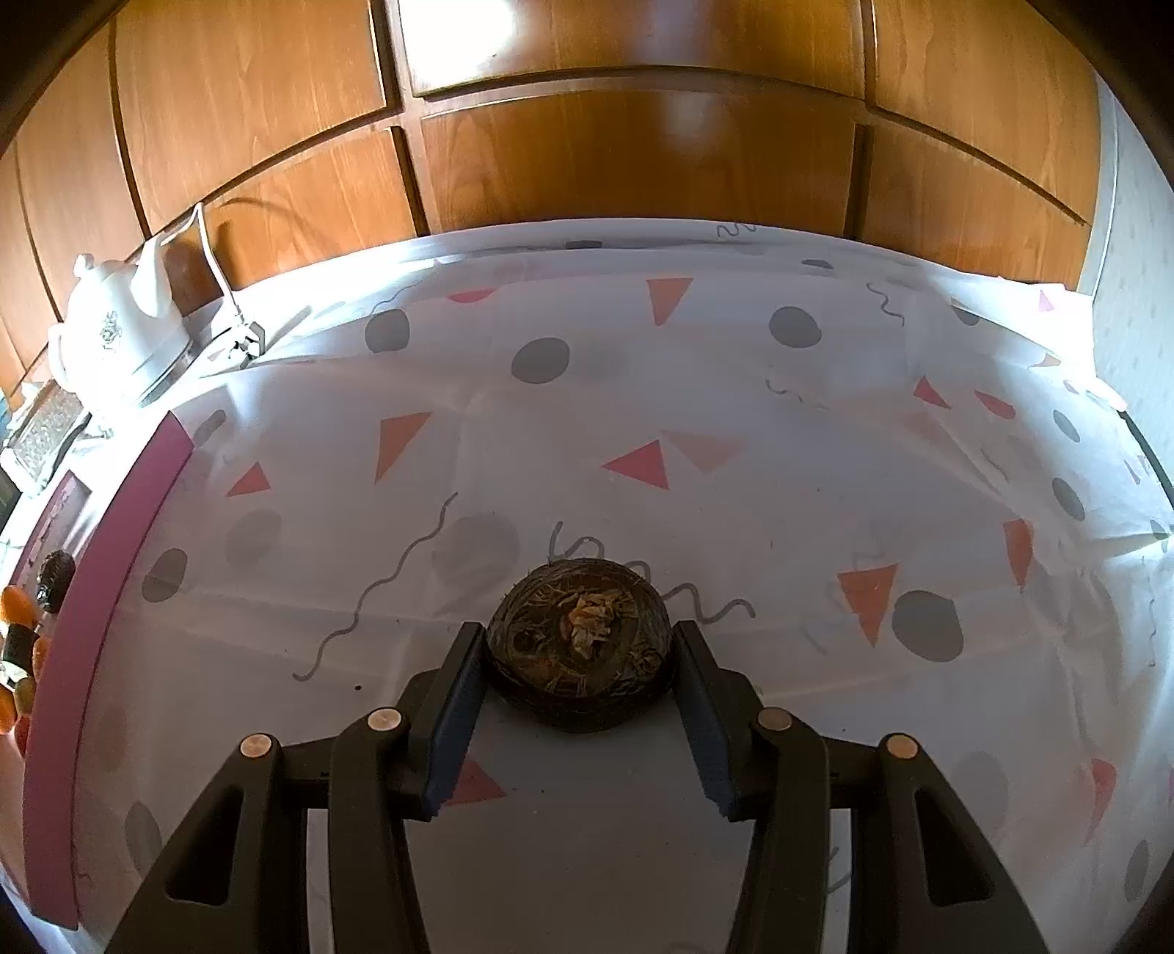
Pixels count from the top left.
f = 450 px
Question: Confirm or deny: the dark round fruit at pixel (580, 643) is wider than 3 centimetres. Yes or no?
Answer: yes

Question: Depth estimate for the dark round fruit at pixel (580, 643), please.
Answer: about 10.3 centimetres

